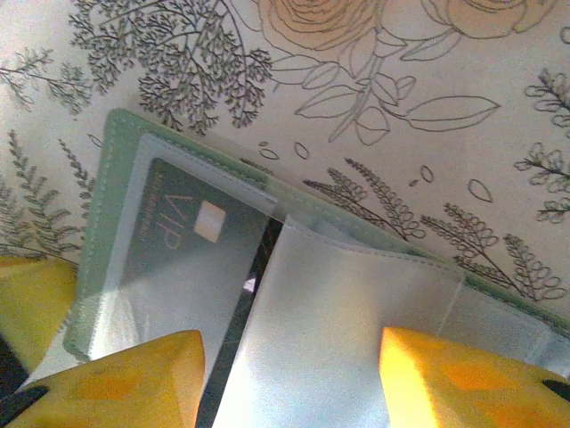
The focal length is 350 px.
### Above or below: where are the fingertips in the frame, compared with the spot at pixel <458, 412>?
Above

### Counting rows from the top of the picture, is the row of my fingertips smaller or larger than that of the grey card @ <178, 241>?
Larger

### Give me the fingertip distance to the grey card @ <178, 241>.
Roughly 55 millimeters

